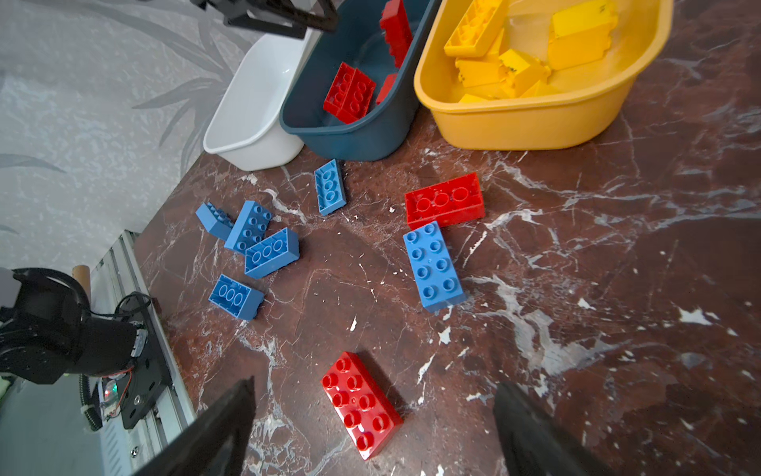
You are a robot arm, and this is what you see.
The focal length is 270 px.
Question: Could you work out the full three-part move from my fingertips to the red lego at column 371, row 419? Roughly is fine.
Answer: 0 cm to the right, 11 cm down, 6 cm forward

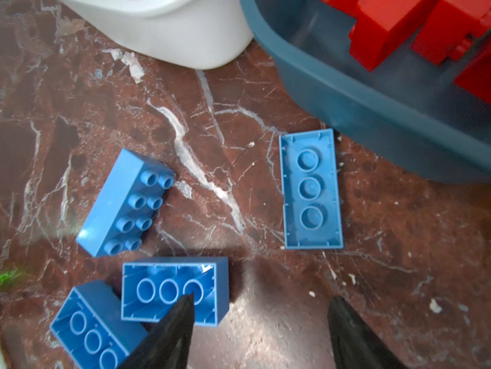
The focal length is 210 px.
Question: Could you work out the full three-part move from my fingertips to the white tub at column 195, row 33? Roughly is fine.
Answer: 3 cm to the left, 11 cm up, 8 cm forward

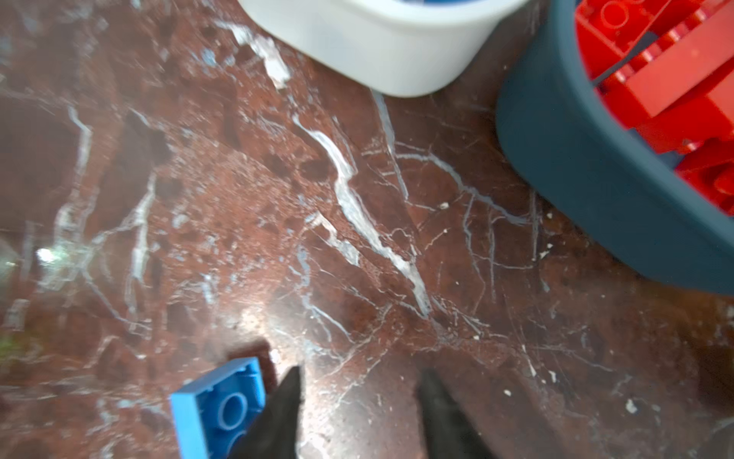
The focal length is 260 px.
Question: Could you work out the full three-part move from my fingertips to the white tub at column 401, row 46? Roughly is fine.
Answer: 2 cm to the right, 10 cm up, 6 cm forward

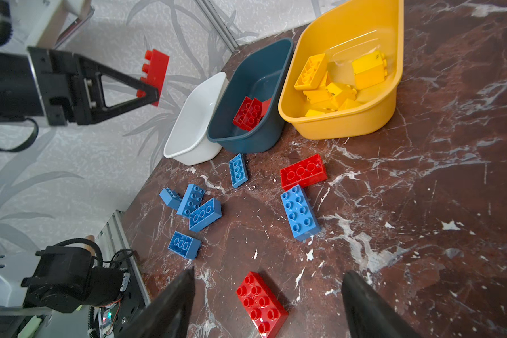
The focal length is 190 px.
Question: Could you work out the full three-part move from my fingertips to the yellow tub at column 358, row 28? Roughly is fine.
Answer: 18 cm to the right, 15 cm up, 37 cm forward

